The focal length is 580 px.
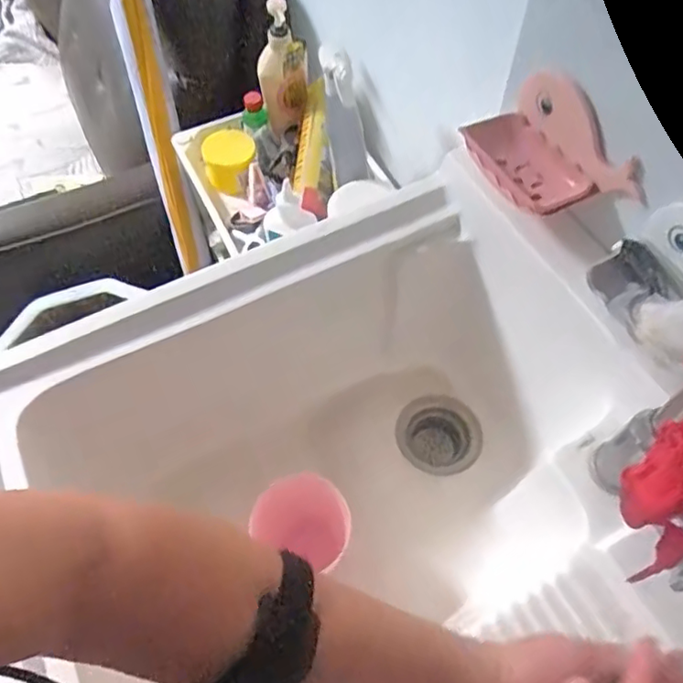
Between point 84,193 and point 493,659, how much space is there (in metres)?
1.082

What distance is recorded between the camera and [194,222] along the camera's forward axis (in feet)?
3.831

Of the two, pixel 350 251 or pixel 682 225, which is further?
pixel 350 251

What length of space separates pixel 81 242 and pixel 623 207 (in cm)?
97.7

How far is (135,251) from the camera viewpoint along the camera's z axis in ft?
3.857

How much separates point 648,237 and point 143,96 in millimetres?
998

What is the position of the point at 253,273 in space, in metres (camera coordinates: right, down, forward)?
(-0.095, -0.073, 0.622)

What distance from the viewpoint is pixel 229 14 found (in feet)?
3.718

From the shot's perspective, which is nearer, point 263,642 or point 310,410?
point 263,642

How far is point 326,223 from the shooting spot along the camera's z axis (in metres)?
0.632

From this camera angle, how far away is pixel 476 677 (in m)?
0.347

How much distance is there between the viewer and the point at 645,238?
517mm

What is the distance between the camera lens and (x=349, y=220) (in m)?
0.640

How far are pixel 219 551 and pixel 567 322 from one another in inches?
19.24

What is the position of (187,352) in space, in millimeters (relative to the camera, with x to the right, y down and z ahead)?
(-170, 12, 641)

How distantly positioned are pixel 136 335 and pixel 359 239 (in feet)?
0.843

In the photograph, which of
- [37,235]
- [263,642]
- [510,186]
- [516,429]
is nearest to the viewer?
[263,642]

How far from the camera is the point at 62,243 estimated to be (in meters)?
1.118

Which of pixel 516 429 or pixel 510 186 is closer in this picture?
pixel 510 186

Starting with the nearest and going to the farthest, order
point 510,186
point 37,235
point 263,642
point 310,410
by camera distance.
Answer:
1. point 263,642
2. point 510,186
3. point 310,410
4. point 37,235

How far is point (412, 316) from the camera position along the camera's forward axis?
0.750 meters

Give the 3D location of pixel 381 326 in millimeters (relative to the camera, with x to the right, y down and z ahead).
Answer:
(52, -20, 755)

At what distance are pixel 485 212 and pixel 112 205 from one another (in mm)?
750
